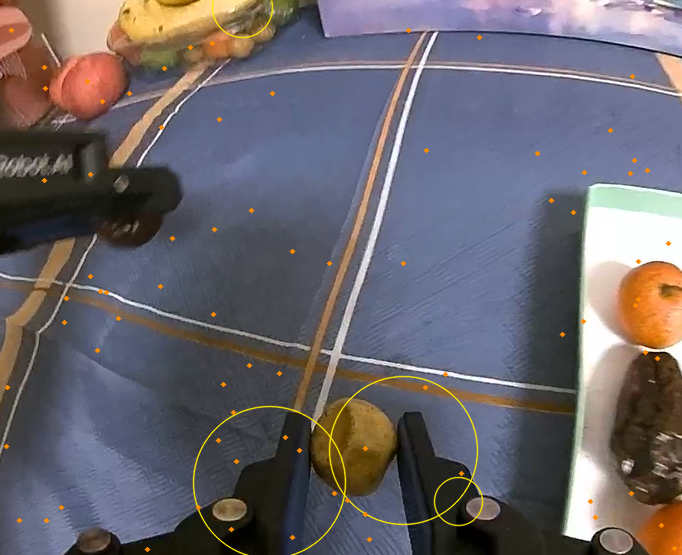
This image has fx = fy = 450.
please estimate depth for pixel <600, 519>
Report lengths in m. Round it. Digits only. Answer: 0.12
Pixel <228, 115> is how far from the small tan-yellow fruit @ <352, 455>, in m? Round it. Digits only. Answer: 0.29
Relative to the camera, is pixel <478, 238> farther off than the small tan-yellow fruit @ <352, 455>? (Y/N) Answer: Y
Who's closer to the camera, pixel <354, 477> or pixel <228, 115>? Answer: pixel <354, 477>
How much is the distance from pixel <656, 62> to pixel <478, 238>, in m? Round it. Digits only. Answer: 0.24
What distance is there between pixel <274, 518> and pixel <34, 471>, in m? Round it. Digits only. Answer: 0.20
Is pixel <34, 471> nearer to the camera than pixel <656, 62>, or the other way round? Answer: pixel <34, 471>
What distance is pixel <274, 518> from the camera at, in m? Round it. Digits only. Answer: 0.07
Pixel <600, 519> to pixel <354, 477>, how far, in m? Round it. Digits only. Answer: 0.10
